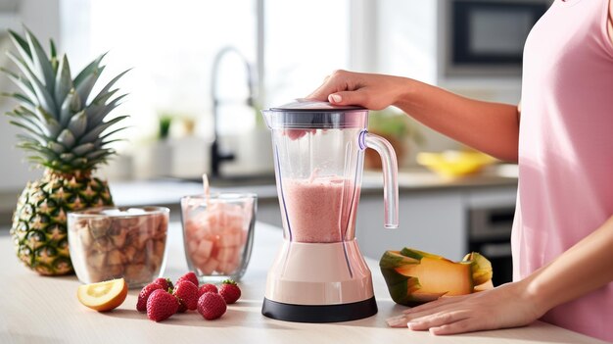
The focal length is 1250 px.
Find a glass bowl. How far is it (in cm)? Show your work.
Pixel: (118, 243)
Edges: (69, 245), (165, 242)
Span in the image = sqrt((165 - 69)^2 + (245 - 242)^2) = 96 px
Physical span: about 16.8 cm
Distance from the camera = focal length * physical span / span in the image = 1250 * 16.8 / 96 = 218.8 cm
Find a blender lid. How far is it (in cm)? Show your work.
Pixel: (315, 116)
Edges: (263, 115), (367, 117)
Span in the image = sqrt((367 - 263)^2 + (117 - 115)^2) = 104 px
Physical span: about 15.9 cm
Distance from the camera = focal length * physical span / span in the image = 1250 * 15.9 / 104 = 191.1 cm
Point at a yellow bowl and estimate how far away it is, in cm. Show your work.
Pixel: (454, 163)
Edges: (417, 162), (493, 162)
Span in the image = 493 - 417 = 76 px
Physical span: about 25.7 cm
Distance from the camera = focal length * physical span / span in the image = 1250 * 25.7 / 76 = 422.7 cm
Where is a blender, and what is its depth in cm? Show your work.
Pixel: (322, 211)
Edges: (318, 320), (326, 103)
Span in the image = sqrt((326 - 318)^2 + (320 - 103)^2) = 217 px
Physical span: about 33.5 cm
Distance from the camera = focal length * physical span / span in the image = 1250 * 33.5 / 217 = 193.0 cm
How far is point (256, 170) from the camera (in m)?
4.456
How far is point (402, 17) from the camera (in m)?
4.398
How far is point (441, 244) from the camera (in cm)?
389.4
